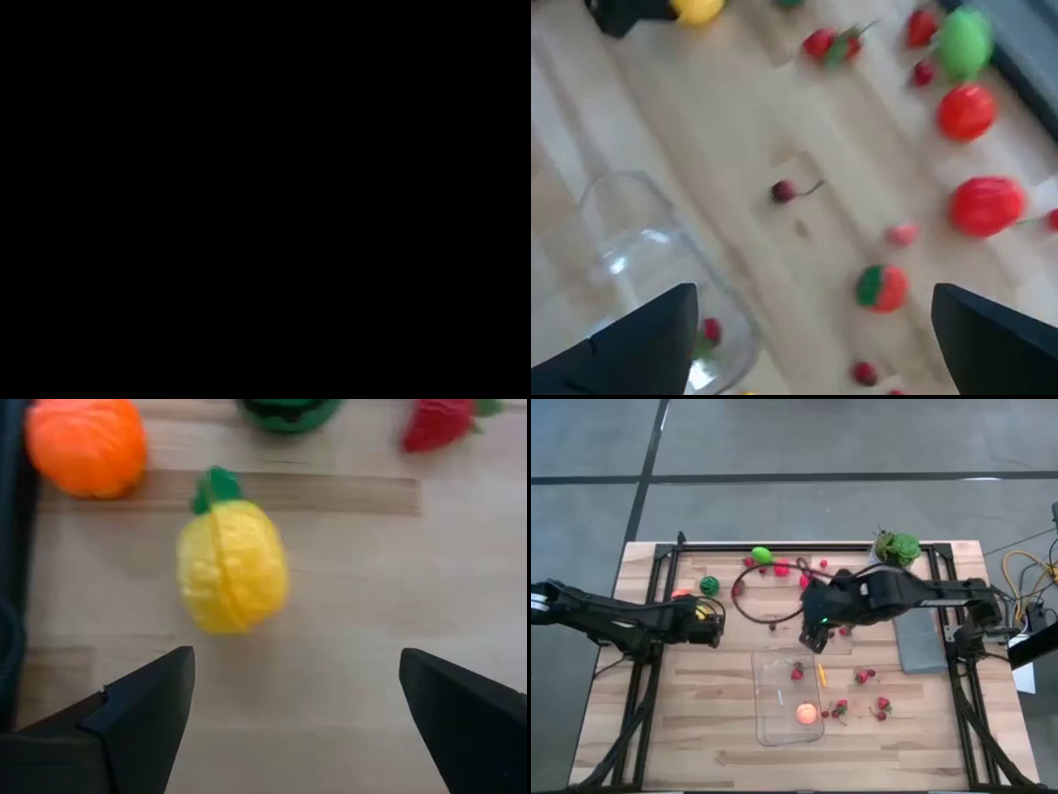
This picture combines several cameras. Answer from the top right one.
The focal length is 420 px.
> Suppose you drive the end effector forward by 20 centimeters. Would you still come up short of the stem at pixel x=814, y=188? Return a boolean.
true
